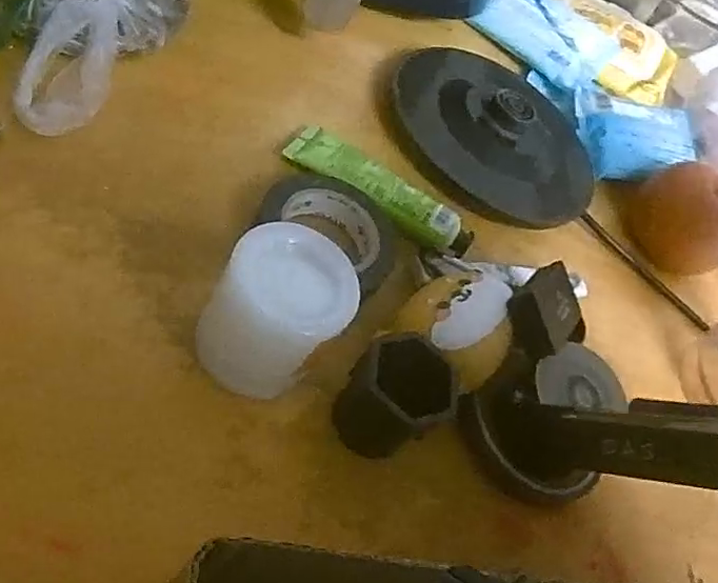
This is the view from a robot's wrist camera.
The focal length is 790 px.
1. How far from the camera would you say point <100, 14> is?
approximately 41 centimeters
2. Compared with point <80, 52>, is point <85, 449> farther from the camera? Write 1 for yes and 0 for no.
0
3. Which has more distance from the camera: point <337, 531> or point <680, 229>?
point <680, 229>
